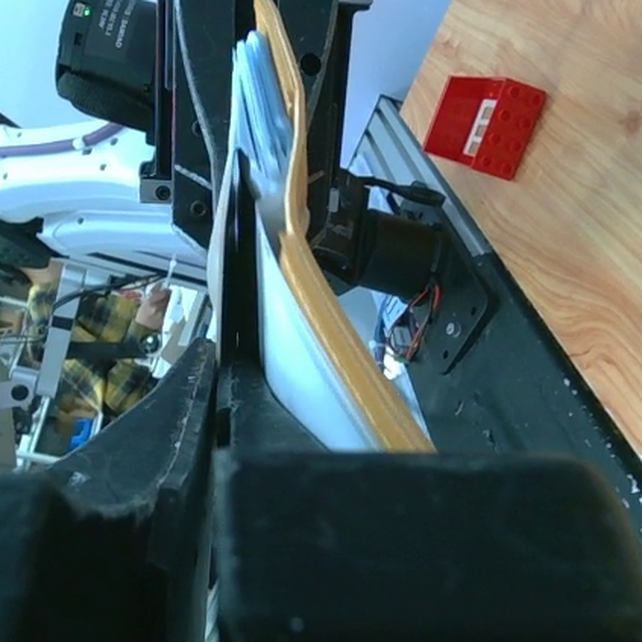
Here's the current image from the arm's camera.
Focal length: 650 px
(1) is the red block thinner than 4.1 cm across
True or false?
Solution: False
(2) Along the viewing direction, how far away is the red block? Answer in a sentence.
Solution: The depth is 46 cm.
